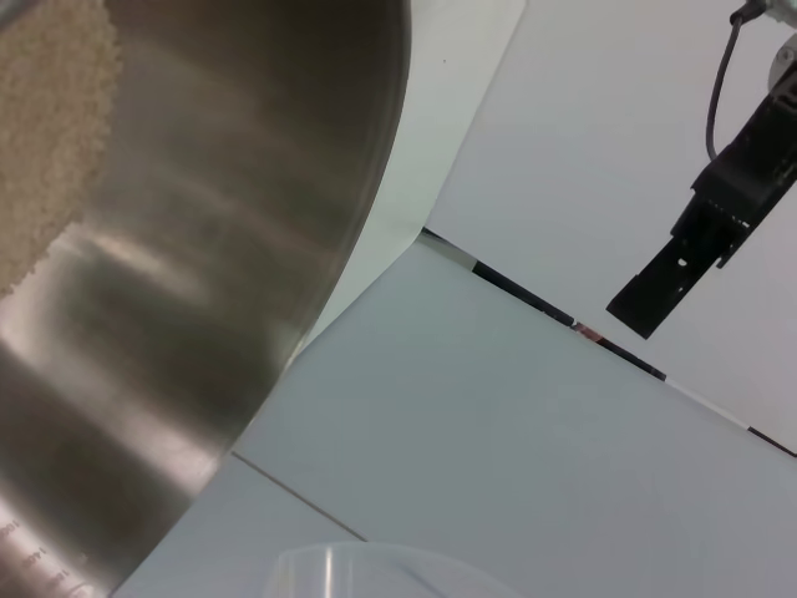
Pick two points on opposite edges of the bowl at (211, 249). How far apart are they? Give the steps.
Real size ≈ 9.3 cm
Edges: (71, 225), (318, 313)
Size in the image = √((318 − 71)² + (313 − 225)²) = 262 px
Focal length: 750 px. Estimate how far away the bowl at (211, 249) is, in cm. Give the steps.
Distance from the camera = focal length × real size ÷ size in the image = 750 × 9.3 ÷ 262 = 26.6 cm
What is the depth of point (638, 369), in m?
0.865
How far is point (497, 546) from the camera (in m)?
0.614
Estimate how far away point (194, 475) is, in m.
0.277
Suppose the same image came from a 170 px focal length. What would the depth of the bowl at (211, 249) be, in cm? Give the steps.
Distance from the camera = focal length × real size ÷ size in the image = 170 × 9.3 ÷ 262 = 6.0 cm
